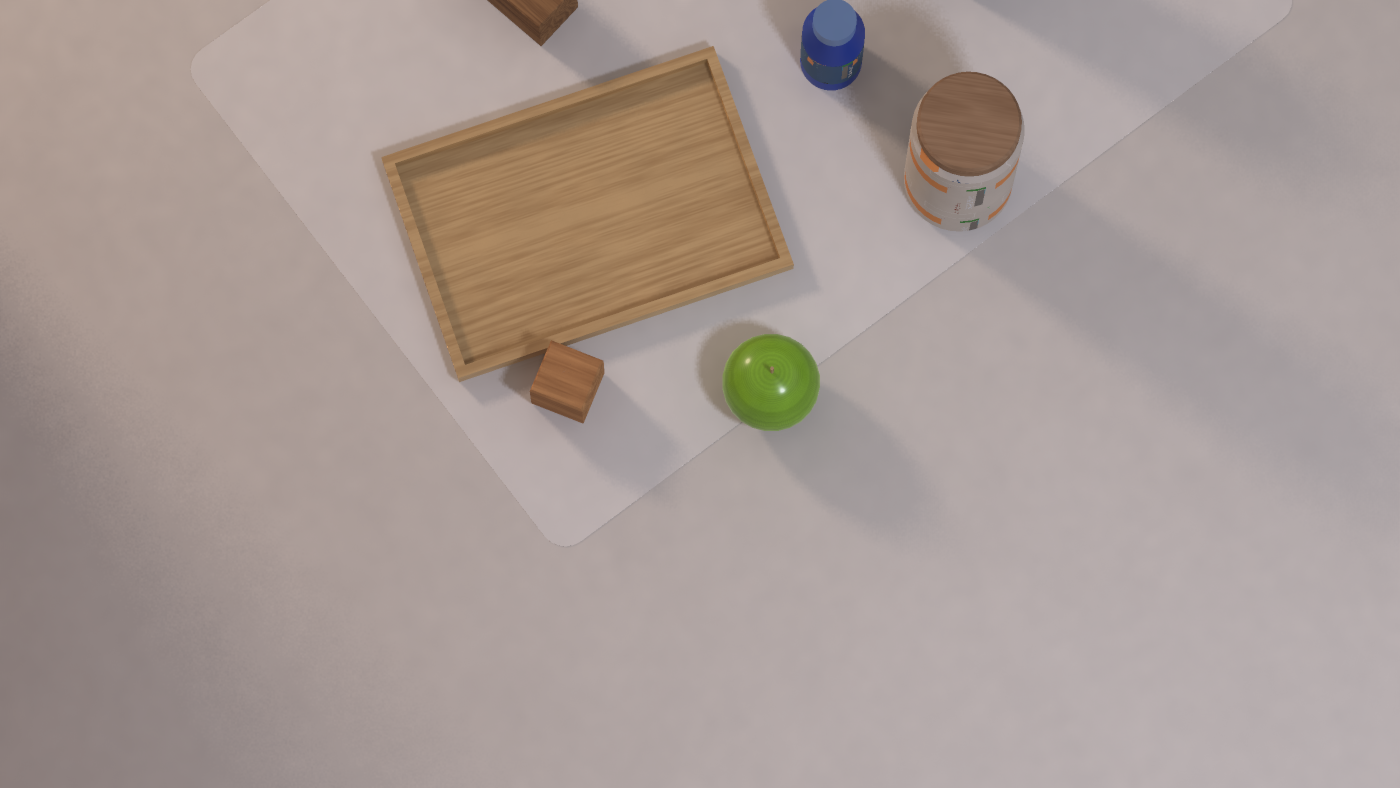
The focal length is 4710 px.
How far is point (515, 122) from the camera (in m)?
3.295
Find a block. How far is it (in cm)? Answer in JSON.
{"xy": [567, 381], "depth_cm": 322.5}
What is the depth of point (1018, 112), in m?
3.157
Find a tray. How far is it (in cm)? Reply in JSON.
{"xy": [587, 213], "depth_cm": 329.0}
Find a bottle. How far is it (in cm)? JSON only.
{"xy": [832, 45], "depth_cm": 323.5}
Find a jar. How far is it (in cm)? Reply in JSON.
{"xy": [963, 151], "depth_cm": 315.1}
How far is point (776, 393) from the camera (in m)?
3.202
